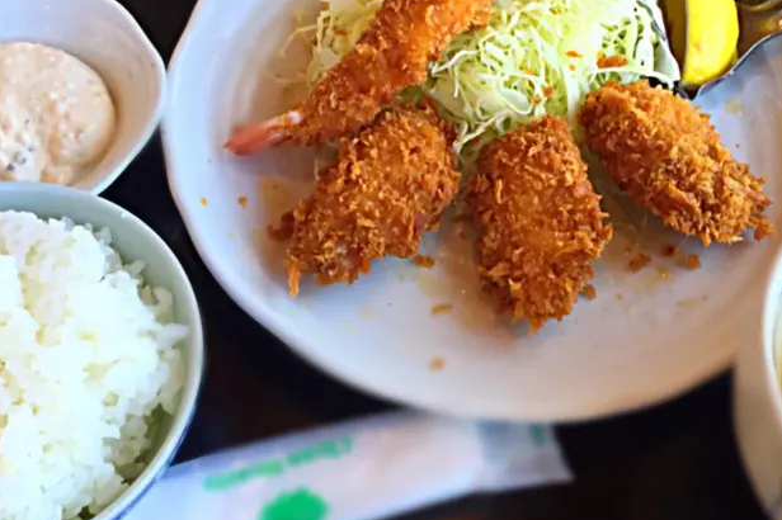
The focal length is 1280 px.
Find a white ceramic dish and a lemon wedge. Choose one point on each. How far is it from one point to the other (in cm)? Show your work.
White ceramic dish: pixel (396, 293), depth ≈ 44.1 cm
Lemon wedge: pixel (698, 18), depth ≈ 49.4 cm
Offset across the image ≈ 15.5 cm
Depth offset = 49.4 - 44.1 = 5.3 cm
Distance = sqrt(offset across the image^2 + depth offset^2) = sqrt(15.5^2 + 5.3^2) = 16.4 cm
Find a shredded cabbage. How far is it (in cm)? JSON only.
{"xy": [517, 31], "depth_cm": 49.2}
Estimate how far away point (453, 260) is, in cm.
45.5
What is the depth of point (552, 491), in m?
0.403
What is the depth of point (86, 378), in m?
0.389
